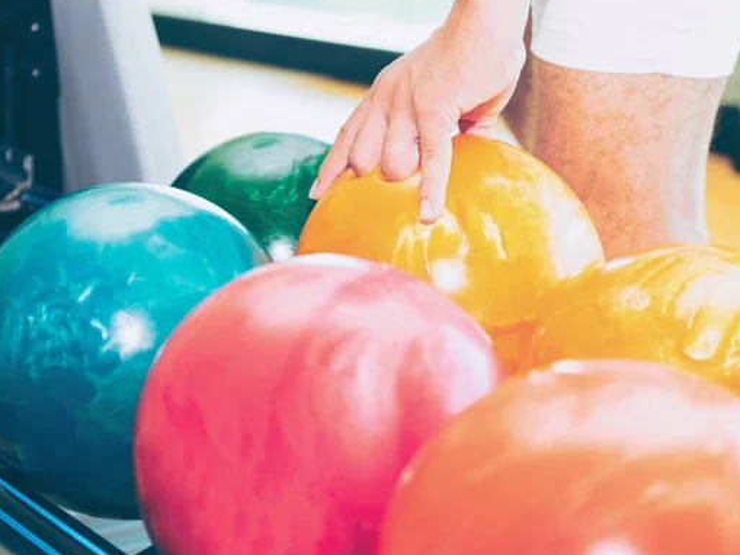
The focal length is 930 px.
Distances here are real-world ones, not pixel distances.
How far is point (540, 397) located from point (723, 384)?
0.82 feet

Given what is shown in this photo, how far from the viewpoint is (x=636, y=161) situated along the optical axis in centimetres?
135

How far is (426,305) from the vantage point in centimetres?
64

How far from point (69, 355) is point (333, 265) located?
0.28 m

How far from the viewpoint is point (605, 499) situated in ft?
1.49

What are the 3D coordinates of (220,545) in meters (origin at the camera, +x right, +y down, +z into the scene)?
(-0.10, 0.17, 0.59)

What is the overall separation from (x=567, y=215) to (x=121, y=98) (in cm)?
81

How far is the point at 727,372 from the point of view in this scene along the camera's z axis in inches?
27.2

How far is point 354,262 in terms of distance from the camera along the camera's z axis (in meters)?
0.68

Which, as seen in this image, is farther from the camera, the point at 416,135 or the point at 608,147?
the point at 608,147

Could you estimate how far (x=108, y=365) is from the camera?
0.79m

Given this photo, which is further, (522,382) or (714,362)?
(714,362)

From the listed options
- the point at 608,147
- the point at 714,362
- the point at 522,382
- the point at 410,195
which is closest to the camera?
the point at 522,382

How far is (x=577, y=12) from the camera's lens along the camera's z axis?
1.28 m

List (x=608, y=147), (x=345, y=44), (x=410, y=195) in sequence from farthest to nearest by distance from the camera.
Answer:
(x=345, y=44)
(x=608, y=147)
(x=410, y=195)

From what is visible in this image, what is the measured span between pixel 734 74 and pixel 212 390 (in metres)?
2.80

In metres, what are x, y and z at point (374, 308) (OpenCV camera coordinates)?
(0.00, 0.02, 0.62)

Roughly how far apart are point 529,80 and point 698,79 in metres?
0.26

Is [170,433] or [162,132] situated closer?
[170,433]

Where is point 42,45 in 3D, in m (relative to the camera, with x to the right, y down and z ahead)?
(-0.53, -0.37, 1.48)

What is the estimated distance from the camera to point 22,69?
1.51 meters

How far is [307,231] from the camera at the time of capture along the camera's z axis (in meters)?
0.93

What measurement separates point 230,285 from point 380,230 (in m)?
0.24
